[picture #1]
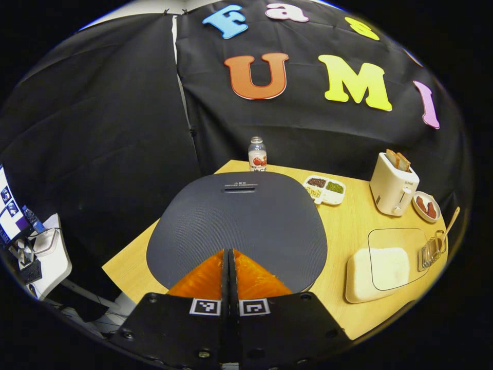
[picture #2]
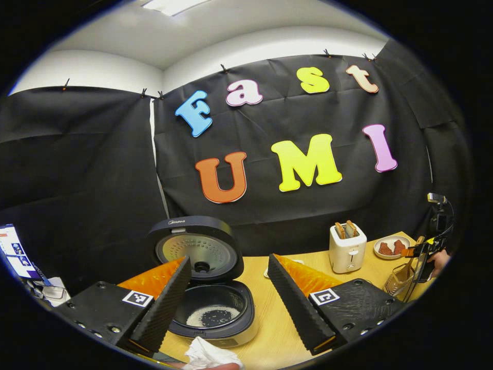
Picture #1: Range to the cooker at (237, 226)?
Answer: about 18 centimetres
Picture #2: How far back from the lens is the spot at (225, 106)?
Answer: about 87 centimetres
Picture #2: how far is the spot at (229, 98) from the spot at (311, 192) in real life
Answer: about 76 centimetres
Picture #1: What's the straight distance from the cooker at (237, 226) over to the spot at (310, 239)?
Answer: about 8 centimetres
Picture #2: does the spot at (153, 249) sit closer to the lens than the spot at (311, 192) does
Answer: yes
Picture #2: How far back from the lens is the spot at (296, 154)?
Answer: about 76 centimetres
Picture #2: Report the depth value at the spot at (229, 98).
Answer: about 86 centimetres
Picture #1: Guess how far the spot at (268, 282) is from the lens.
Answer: about 9 centimetres
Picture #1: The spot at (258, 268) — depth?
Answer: about 12 centimetres
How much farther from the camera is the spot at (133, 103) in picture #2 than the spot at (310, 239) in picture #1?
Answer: 64 centimetres
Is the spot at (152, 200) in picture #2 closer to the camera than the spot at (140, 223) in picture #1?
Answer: no
